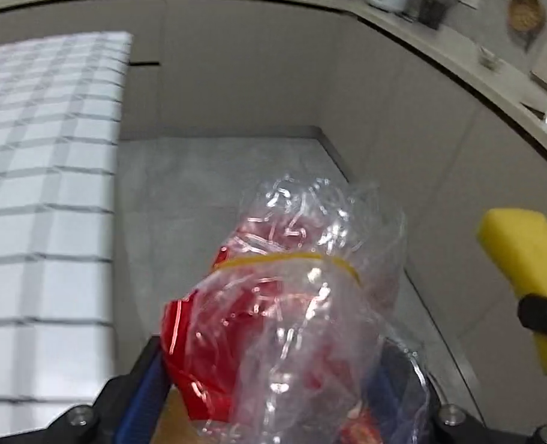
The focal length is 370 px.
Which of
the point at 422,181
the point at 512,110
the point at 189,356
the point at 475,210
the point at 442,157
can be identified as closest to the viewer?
the point at 189,356

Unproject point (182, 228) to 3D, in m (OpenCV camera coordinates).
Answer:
(-0.348, 0.023, 1.378)

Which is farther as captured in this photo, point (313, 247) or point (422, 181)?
point (422, 181)

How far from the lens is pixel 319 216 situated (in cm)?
11.3

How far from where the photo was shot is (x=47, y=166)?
216 mm

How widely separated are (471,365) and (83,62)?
1.343m

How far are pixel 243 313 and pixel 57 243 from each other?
0.135 m

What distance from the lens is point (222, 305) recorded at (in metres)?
0.097

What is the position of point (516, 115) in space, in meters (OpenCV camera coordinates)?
(0.685, -0.313, 0.843)

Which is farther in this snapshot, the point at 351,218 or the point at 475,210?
the point at 475,210

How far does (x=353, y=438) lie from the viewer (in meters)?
0.078

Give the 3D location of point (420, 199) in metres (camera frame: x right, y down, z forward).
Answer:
(0.547, -0.089, 1.296)

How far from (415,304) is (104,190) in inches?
52.97

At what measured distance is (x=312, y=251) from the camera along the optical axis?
0.108 metres

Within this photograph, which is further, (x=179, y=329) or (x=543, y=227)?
(x=543, y=227)

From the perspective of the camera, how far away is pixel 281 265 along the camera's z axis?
10.1cm

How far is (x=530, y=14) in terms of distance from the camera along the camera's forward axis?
3.680 ft

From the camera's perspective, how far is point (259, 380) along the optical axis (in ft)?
0.266

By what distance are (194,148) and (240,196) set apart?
0.413m

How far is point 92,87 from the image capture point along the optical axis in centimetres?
31.5

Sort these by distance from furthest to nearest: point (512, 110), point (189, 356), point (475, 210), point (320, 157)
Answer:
point (320, 157), point (475, 210), point (512, 110), point (189, 356)

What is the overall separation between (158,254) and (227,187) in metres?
0.482

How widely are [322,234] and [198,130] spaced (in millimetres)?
1809
